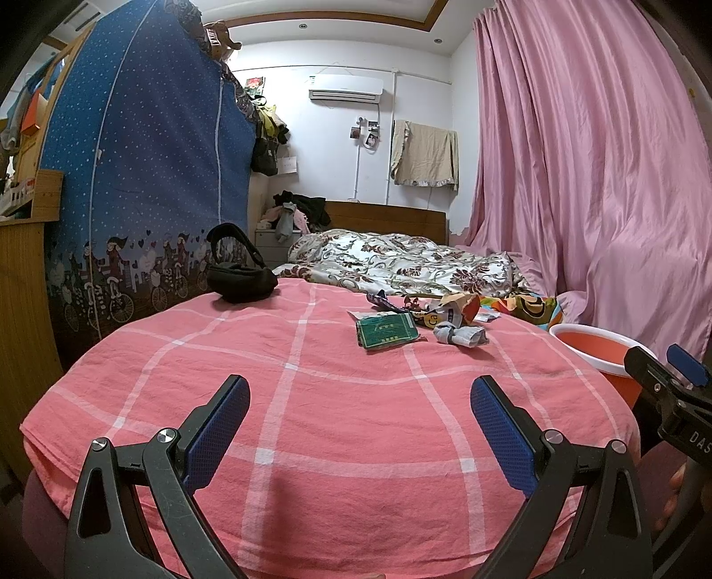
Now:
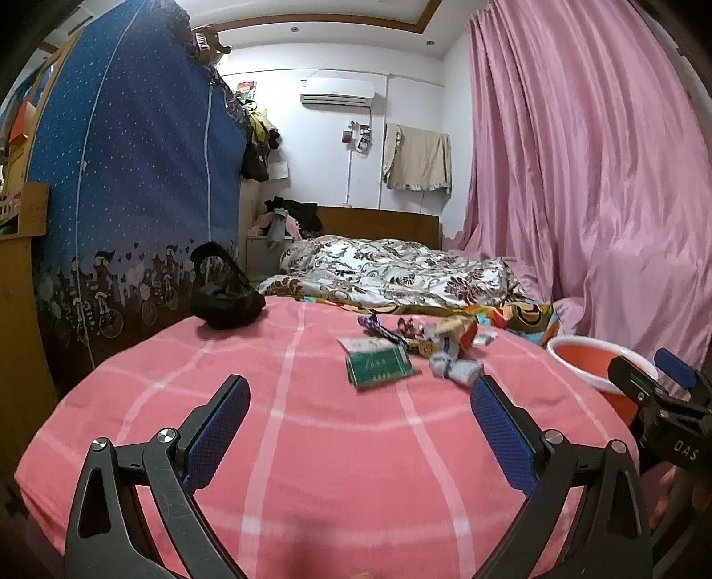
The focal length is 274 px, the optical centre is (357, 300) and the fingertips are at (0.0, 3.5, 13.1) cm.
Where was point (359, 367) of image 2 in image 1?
[369, 329]
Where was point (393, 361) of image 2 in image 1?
[400, 326]
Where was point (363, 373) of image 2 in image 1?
[372, 335]
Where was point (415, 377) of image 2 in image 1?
[421, 341]
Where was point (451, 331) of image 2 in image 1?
[454, 302]
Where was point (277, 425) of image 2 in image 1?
[291, 376]
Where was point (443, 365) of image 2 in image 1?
[447, 331]
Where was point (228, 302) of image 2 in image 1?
[245, 275]
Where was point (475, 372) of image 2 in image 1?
[476, 335]
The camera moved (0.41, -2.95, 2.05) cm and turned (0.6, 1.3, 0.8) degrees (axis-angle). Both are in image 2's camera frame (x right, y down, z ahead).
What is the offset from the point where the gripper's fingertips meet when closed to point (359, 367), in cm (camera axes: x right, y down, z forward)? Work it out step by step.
In image 1: (369, 329)
Lens distortion: small
With the camera's turn undone = (369, 329) rotated by (-0.6, -1.3, -0.8) degrees = (363, 332)
Shift in y = 332 - 367 = -35 px
Pixels from centre = 332 - 300 = 32 px
Depth = (focal length * move down - pixels from centre * move ahead) / shift = (274 * (-2.95) - 32 * 2.05) / (-35) = (-808.3 - 65.6) / (-35) = -873.9 / (-35) = 25.0 cm
Right of the camera = (x - centre x) * depth / focal length = (359 - 357) * 25.0 / 274 = 0.2 cm
Down from the camera = (y - centre y) * depth / focal length = (367 - 300) * 25.0 / 274 = 6.1 cm
From the fingertips = (right, down, depth) - fingertips = (0.2, 6.1, 25.0) - (0.0, 3.5, 13.1) = (0.2, 2.6, 11.9) cm
Would closing now pinch that exact spot? no
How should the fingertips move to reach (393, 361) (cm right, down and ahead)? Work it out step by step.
In image 1: (400, 326)
Lens distortion: small
With the camera's turn undone = (400, 326) rotated by (-0.6, -1.3, -0.8) degrees = (394, 328)
Shift in y = 328 - 361 = -33 px
Pixels from centre = 328 - 300 = 28 px
Depth = (focal length * move down - pixels from centre * move ahead) / shift = (274 * (-2.95) - 28 * 2.05) / (-33) = (-808.3 - 57.4) / (-33) = -865.7 / (-33) = 26.2 cm
Right of the camera ≈ 3.5 cm
Down from the camera ≈ 6.0 cm
From the fingertips = (right, down, depth) - fingertips = (3.5, 6.0, 26.2) - (0.0, 3.5, 13.1) = (3.5, 2.5, 13.1) cm
Would closing now pinch that exact spot? no
